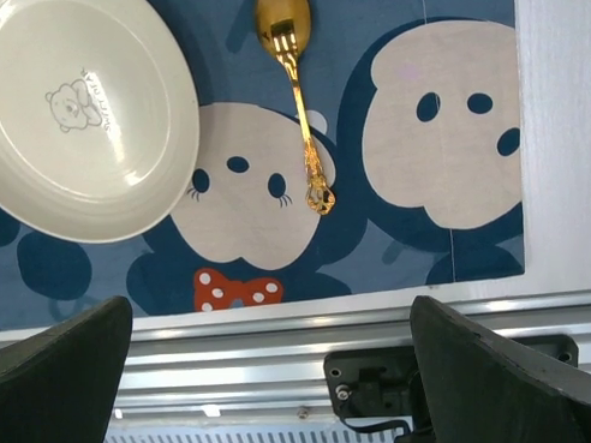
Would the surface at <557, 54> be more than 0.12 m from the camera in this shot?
yes
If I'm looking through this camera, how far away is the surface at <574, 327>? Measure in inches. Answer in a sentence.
From the viewpoint of this photo, the surface at <574, 327> is 14.3 in away.
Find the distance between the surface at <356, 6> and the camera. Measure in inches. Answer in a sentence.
The camera is separated from the surface at <356, 6> by 11.4 in.
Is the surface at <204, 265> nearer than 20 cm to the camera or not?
no
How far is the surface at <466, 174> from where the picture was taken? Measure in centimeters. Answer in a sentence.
The surface at <466, 174> is at a depth of 32.4 cm.
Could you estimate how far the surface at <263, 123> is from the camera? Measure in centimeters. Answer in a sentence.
The distance from the camera to the surface at <263, 123> is 32.7 cm.
